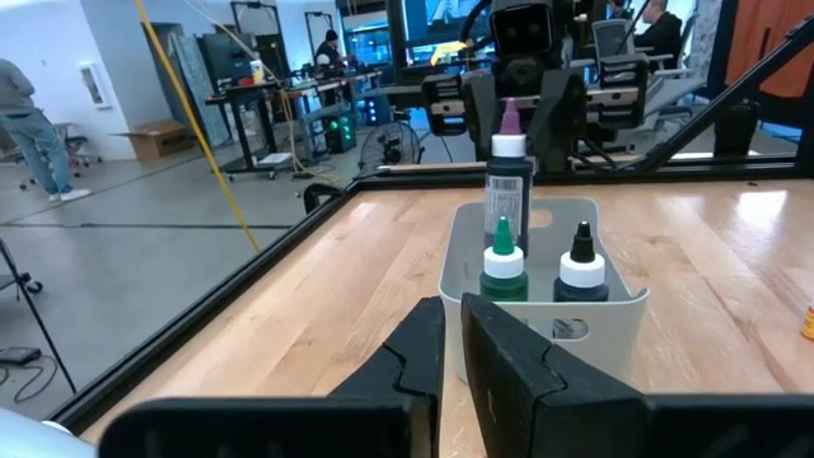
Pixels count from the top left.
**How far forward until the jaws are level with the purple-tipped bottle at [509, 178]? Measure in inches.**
About 7.7 inches along the axis.

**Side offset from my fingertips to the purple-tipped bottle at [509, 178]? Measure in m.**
Probably 0.060 meters to the right.

